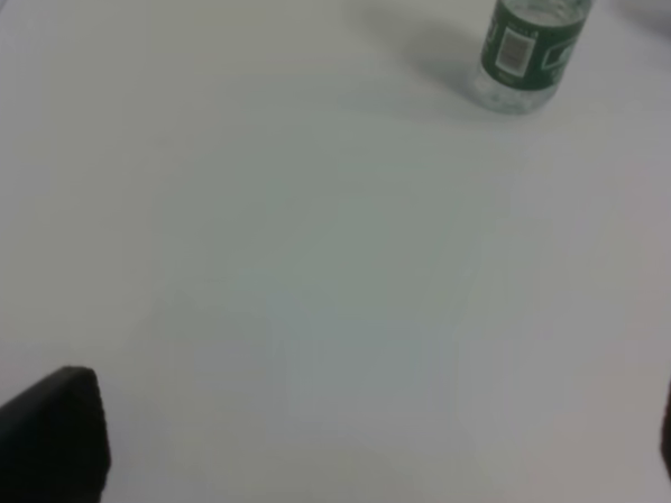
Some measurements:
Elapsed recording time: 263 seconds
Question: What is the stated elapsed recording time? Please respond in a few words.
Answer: 263 seconds

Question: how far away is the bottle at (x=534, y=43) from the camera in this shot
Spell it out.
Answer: Forty-two centimetres.

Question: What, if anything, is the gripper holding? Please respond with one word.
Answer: Nothing

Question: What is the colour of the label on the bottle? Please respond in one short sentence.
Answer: The label is predominantly green.

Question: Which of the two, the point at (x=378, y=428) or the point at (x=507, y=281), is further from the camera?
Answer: The point at (x=507, y=281).

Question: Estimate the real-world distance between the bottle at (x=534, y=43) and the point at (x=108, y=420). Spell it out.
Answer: Thirty-two centimetres.

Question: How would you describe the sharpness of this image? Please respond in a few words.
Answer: Slightly soft and blurry

